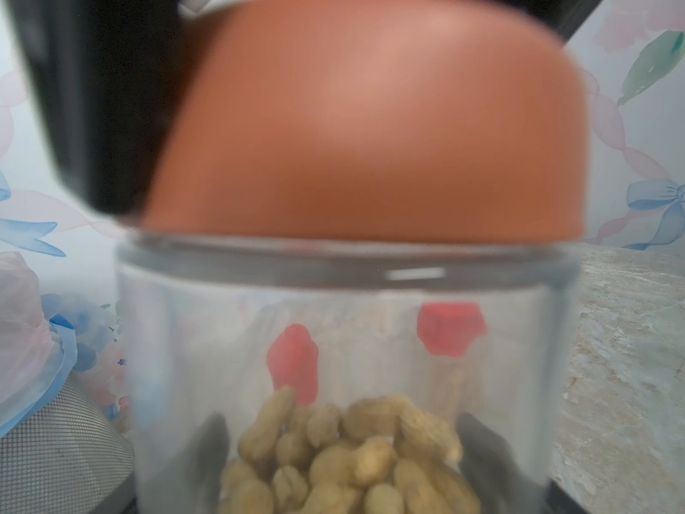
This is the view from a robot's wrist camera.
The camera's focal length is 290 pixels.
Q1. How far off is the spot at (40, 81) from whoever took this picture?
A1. 0.045 m

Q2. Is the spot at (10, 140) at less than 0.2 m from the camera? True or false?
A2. false

